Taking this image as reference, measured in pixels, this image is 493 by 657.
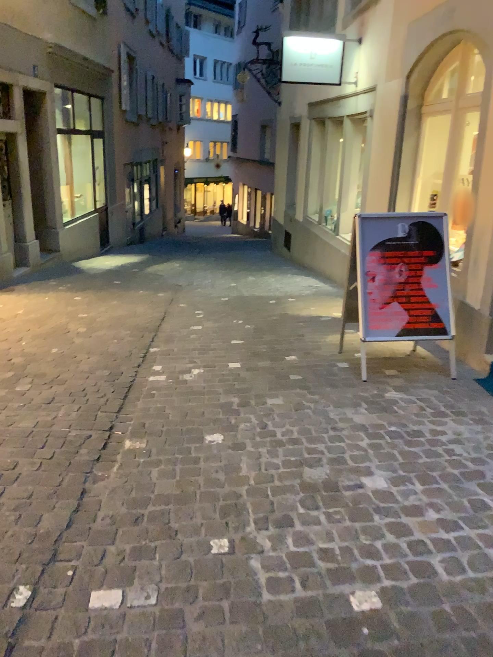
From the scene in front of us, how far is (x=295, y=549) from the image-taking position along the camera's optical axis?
199 centimetres

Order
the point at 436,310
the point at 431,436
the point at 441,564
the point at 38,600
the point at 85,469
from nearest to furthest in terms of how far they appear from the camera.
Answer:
the point at 38,600, the point at 441,564, the point at 85,469, the point at 431,436, the point at 436,310

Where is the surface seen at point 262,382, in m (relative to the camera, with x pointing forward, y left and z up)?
(3.66, -0.11, -0.41)

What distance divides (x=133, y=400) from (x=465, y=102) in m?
3.40

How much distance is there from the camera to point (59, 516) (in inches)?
86.3

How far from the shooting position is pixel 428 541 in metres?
2.01

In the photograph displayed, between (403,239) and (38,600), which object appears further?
(403,239)

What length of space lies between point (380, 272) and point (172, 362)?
1.65 meters

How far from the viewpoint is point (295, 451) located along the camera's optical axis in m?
2.69

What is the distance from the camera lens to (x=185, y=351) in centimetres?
434

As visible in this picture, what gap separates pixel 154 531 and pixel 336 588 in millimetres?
720

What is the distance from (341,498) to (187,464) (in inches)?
29.4

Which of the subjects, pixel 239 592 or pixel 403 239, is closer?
pixel 239 592

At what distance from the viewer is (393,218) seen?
380 centimetres

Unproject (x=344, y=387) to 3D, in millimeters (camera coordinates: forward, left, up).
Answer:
(3547, -641, -431)

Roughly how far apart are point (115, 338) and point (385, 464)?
2.79 metres

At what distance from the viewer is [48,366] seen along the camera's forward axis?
3.87 m

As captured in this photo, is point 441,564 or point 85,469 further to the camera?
point 85,469

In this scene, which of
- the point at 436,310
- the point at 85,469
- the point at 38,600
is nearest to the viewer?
the point at 38,600

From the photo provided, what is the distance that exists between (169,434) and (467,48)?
11.9 ft

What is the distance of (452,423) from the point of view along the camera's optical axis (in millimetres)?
2967

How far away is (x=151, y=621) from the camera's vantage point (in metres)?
1.68

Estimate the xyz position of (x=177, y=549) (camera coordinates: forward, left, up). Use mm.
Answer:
(1995, 250, -834)
